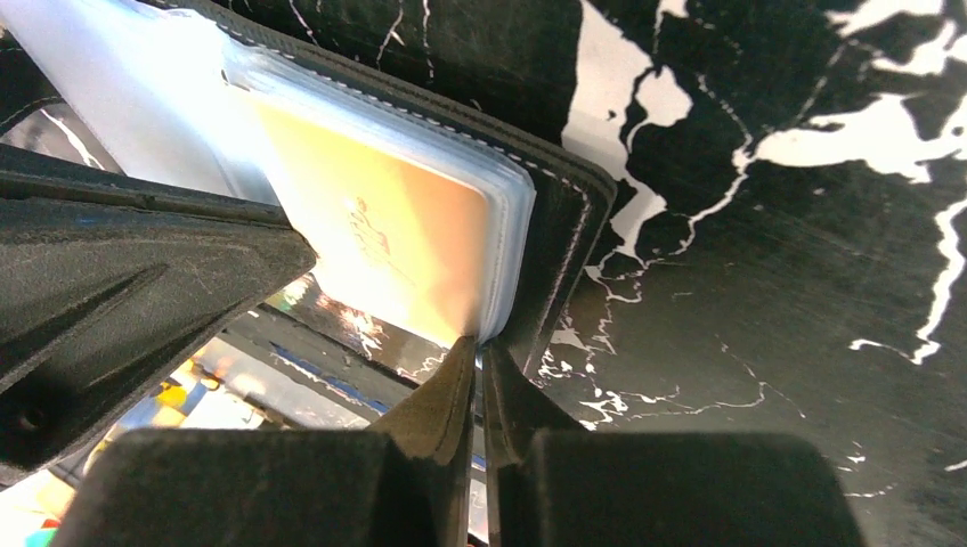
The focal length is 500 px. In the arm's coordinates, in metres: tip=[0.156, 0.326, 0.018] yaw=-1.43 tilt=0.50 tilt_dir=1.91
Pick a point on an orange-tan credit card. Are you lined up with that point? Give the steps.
Orange-tan credit card: pixel (391, 221)
Going straight down, the gripper lands at: (486, 328)
Error right in the image ≈ -0.016 m
Error up in the image ≈ 0.055 m
Image right, in the arm's axes = (cos(yaw), sin(yaw)) = (cos(-1.43), sin(-1.43)) = (0.140, -0.990)
Image up, in the arm's axes = (-sin(yaw), cos(yaw)) = (0.990, 0.140)
Move = error right × image right + error up × image up = -0.016 × (0.140, -0.990) + 0.055 × (0.990, 0.140) = (0.052, 0.024) m
Target = tip + move = (0.156, 0.326) + (0.052, 0.024) = (0.208, 0.350) m
Distance to move = √(0.052² + 0.024²) = 0.057 m
Lined up (within 0.02 m)? 0.057 ≥ 0.02, so no
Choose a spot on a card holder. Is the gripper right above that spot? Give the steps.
Card holder: pixel (575, 188)
Going straight down, the gripper lands at: (486, 328)
Error right in the image ≈ 0.020 m
Error up in the image ≈ 0.076 m
Image right, in the arm's axes = (cos(yaw), sin(yaw)) = (cos(-1.43), sin(-1.43)) = (0.140, -0.990)
Image up, in the arm's axes = (-sin(yaw), cos(yaw)) = (0.990, 0.140)
Move = error right × image right + error up × image up = 0.020 × (0.140, -0.990) + 0.076 × (0.990, 0.140) = (0.078, -0.009) m
Target = tip + move = (0.156, 0.326) + (0.078, -0.009) = (0.234, 0.317) m
Distance to move = √(0.078² + (-0.009)²) = 0.079 m
Lined up (within 0.02 m)? 0.079 ≥ 0.02, so no
